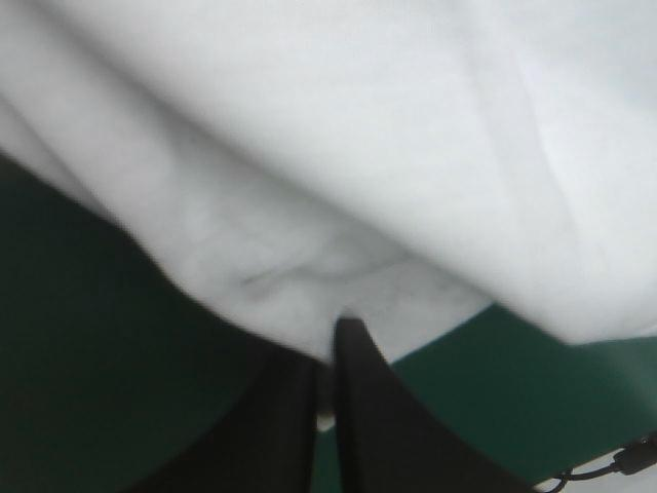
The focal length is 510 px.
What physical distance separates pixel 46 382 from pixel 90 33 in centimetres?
7.2

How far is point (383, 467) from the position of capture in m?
0.06

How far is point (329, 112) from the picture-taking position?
3.14 inches

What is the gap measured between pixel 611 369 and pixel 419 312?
7.0 centimetres

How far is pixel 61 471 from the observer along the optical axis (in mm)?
120

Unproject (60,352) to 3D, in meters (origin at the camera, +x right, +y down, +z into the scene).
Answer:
(-0.051, 0.025, 0.099)

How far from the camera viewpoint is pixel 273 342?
10.8 cm

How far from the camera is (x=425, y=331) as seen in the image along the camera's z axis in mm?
122

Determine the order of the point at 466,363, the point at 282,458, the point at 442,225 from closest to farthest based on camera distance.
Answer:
1. the point at 282,458
2. the point at 442,225
3. the point at 466,363

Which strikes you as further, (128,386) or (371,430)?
(128,386)

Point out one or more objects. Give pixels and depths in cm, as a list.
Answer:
- T-shirt (358,153): 8.4 cm

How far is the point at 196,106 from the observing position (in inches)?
2.93

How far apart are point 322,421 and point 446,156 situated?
7.4 centimetres

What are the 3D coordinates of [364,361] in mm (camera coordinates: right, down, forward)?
(8, 26, 94)

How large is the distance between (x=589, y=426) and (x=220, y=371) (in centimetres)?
12.3

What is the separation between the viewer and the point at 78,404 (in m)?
0.11

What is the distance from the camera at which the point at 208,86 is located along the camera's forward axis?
0.07 m

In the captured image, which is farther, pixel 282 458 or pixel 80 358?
pixel 80 358
